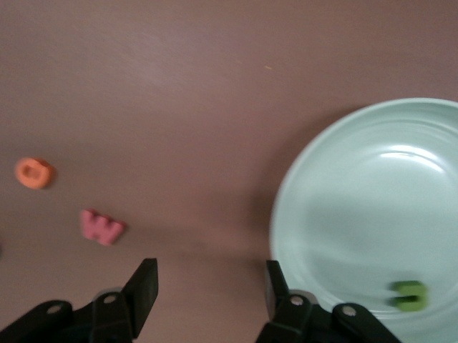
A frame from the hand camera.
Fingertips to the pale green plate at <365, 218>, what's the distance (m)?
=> ~0.137 m
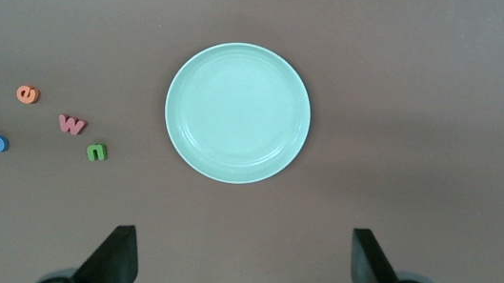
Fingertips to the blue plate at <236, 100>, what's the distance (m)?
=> ~0.368 m
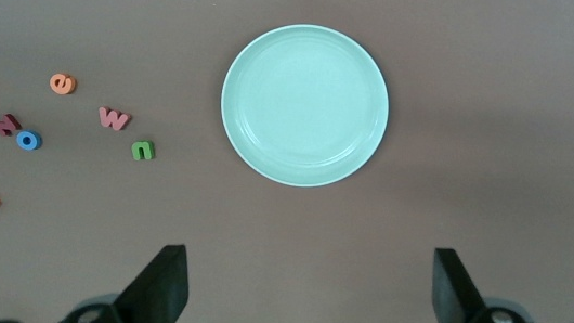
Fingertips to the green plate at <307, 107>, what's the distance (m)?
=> ~0.364 m
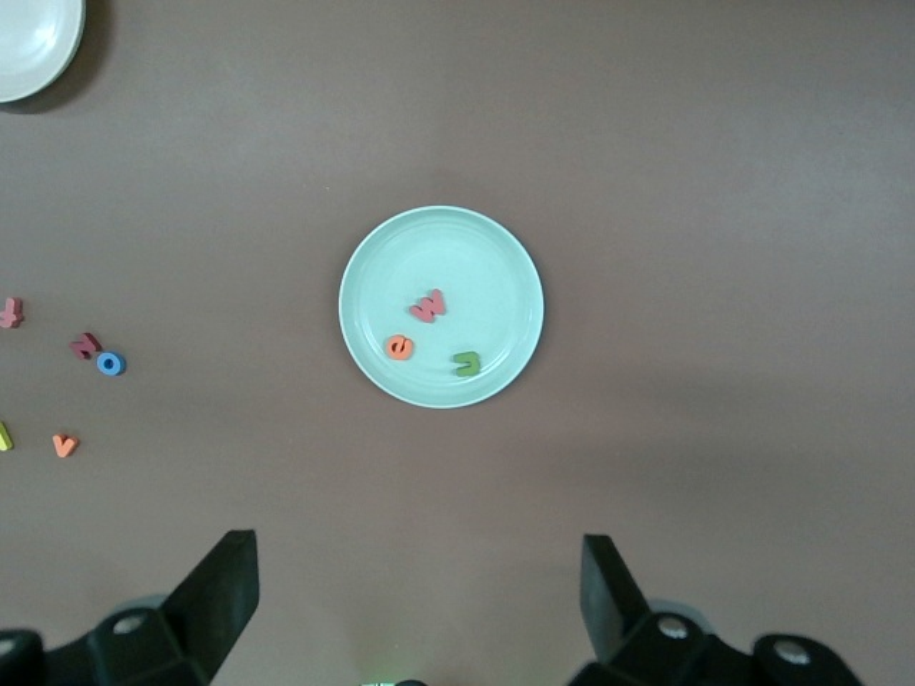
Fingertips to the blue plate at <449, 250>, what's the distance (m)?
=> ~0.412 m
